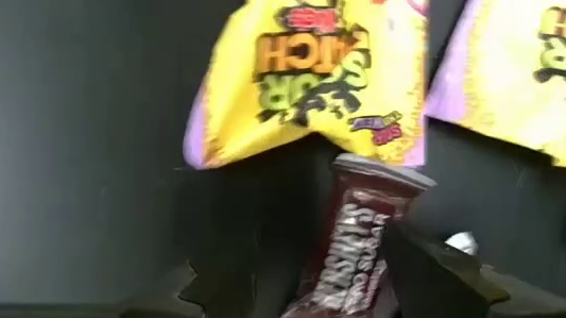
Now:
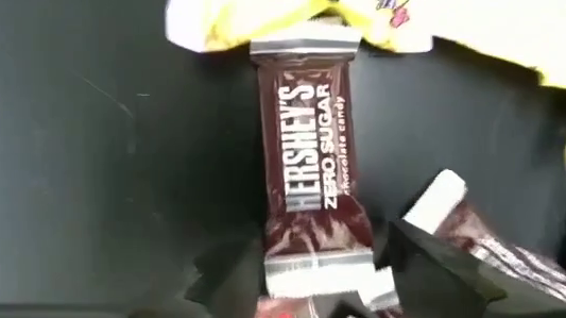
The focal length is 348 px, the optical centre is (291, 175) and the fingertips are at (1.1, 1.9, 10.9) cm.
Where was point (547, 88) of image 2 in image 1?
[563, 169]
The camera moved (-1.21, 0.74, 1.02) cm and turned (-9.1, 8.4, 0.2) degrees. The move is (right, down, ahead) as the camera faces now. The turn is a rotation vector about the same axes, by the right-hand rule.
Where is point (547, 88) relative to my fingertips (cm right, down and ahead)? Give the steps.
Same point in image 1: (563, 169)
Lens distortion: small
With the camera's turn undone = (563, 169) rotated by (9.1, -8.4, -0.2) degrees = (492, 115)
Parallax in x = 492 - 547 = -55 px
Pixels from centre = 492 - 291 = 201 px
Depth = (focal length * move right - pixels from centre * move ahead) / parallax = (348 * (-1.21) - 201 * 1.02) / (-55) = (-421.08 - 205.02) / (-55) = -626.1 / (-55) = 11.4 cm
Right of the camera = (x - centre x) * depth / focal length = (547 - 291) * 11.4 / 348 = 8.4 cm
Down from the camera = (y - centre y) * depth / focal length = (88 - 175) * 11.4 / 348 = -2.9 cm
From the fingertips = (right, down, depth) - fingertips = (8.4, -2.9, 11.4) - (1.1, 1.9, 10.9) = (7.3, -4.8, 0.5) cm
Would the fingertips close on that exact spot? no
